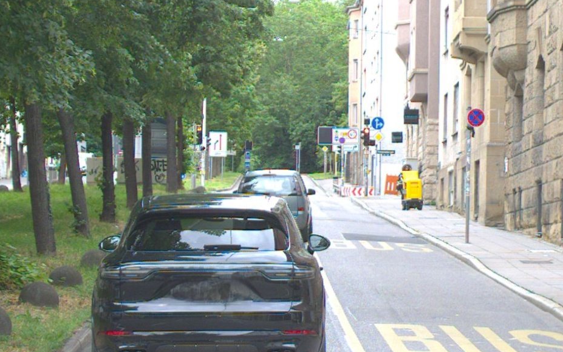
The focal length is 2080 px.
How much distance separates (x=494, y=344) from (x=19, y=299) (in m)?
5.66

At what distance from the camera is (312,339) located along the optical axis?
16555mm

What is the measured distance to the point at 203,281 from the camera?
1640 cm

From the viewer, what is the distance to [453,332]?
81.2 ft

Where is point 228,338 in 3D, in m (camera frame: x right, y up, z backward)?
(-0.42, -1.28, -16.46)

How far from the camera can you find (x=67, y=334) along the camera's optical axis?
70.2ft

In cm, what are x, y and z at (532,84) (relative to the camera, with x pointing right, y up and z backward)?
(634, 229, -5270)

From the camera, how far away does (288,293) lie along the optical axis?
1644 centimetres

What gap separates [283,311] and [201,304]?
66 cm

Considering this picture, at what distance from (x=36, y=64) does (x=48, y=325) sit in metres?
3.08

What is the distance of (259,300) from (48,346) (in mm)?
4755

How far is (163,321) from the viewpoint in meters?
16.4

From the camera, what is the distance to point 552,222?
1911 inches

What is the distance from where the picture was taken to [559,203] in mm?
48287

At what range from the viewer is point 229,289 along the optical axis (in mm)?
16532

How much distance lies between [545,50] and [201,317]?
34768mm

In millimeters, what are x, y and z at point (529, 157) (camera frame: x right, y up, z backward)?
(6355, 484, -53154)
